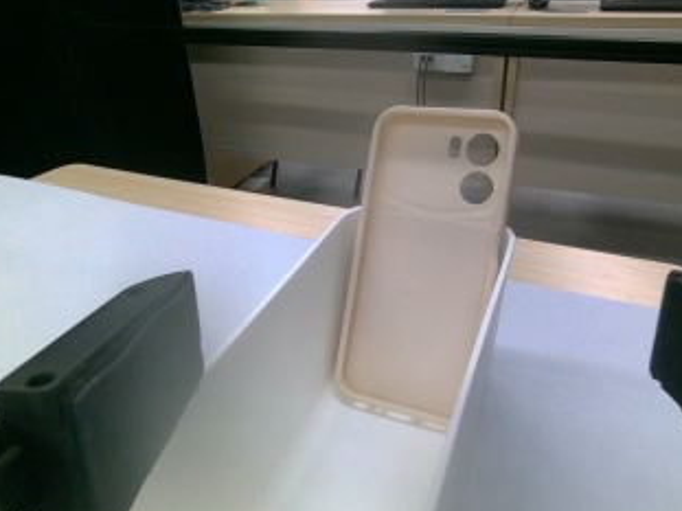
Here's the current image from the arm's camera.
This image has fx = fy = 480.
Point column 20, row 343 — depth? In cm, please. It's 35.3 cm away.
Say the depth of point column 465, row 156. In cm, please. The depth is 25.7 cm.
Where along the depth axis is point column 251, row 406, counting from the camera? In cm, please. Roughly 20.9 cm from the viewpoint.
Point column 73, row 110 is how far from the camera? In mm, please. Somewhere near 1369 mm.
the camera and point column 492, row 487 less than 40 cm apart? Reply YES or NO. YES.
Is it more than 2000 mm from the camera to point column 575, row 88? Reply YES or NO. NO.
